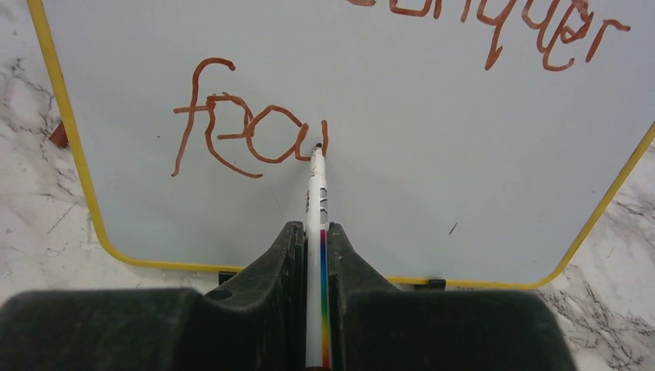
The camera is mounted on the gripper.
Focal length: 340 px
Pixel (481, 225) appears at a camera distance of 9.3 inches.
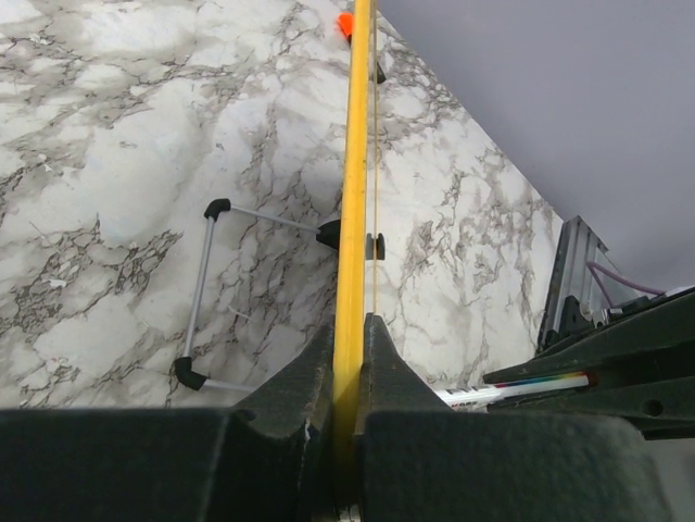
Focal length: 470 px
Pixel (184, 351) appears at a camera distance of 12.9 inches.
